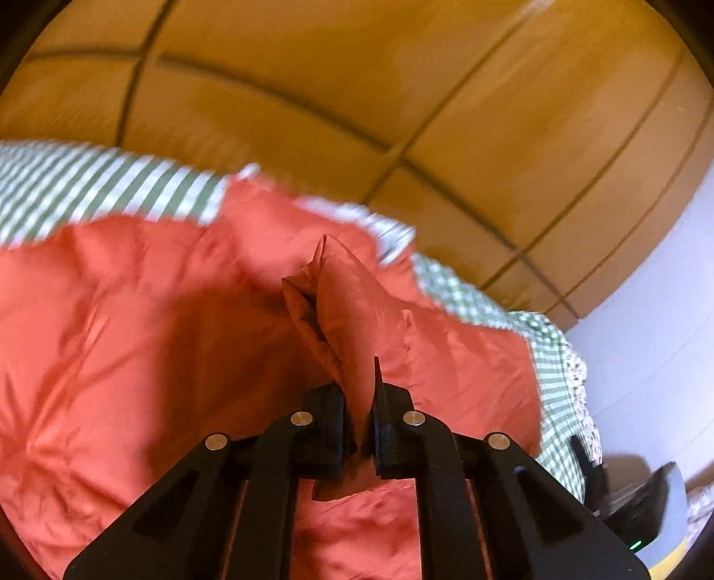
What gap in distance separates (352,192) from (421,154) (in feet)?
0.361

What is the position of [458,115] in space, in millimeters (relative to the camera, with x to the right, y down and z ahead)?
(126, -232, 279)

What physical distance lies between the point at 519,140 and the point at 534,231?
216mm

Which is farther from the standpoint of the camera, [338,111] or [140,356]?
[338,111]

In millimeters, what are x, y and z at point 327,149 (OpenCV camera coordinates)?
(-41, -186, 310)

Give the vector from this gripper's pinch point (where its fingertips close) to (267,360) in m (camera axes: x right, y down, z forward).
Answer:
(-0.055, 0.004, 0.024)

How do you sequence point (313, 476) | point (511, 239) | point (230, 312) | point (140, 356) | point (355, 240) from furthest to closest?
point (511, 239) > point (355, 240) > point (230, 312) > point (140, 356) > point (313, 476)

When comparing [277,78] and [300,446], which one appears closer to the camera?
[300,446]

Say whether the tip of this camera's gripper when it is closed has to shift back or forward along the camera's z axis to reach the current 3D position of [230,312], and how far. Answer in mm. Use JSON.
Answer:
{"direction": "forward", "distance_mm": 30}

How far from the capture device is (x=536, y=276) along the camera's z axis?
0.585m

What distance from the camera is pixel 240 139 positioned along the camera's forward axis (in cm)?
27.7

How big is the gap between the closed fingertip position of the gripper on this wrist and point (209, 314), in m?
0.100

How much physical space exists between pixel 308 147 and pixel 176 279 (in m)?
0.240

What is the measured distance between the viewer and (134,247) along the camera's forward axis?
0.143 metres

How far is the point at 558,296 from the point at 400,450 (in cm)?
87.3

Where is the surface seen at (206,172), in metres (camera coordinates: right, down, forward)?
(-0.204, -0.165, 0.295)

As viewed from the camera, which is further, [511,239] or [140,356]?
[511,239]

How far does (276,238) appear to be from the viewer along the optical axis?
193 mm

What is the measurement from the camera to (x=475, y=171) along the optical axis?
1.145 ft

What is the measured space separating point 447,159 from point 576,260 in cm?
52.3

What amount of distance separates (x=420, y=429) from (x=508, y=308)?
72.7 centimetres

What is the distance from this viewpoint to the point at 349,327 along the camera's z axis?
0.105m

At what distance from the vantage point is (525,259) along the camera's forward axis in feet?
1.723

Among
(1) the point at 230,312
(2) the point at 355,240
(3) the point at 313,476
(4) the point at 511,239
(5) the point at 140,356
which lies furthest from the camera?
(4) the point at 511,239

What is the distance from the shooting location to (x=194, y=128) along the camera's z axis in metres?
0.247

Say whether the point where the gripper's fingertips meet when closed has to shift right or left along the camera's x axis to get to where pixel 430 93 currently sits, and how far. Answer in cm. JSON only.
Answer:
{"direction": "right", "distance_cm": 8.6}

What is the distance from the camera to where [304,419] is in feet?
0.241
